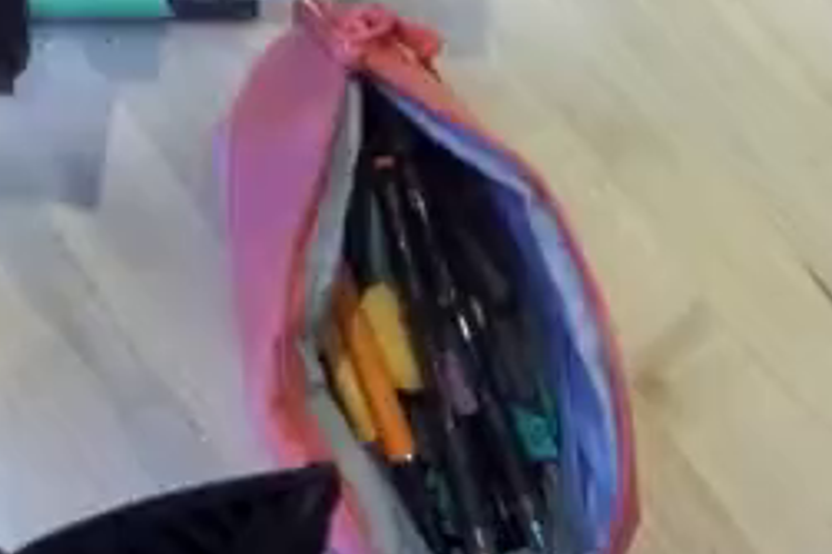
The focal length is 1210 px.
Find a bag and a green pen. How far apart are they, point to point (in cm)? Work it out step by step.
Bag: pixel (343, 91), depth ≈ 36.8 cm
Green pen: pixel (114, 1), depth ≈ 45.6 cm
Offset across the image ≈ 11.8 cm
Depth offset = 45.6 − 36.8 = 8.8 cm
Distance = √(offset across the image² + depth offset²) = √(11.8² + 8.8²) = 14.7 cm
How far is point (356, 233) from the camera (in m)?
0.419
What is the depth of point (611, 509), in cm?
36.3
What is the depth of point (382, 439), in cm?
40.1
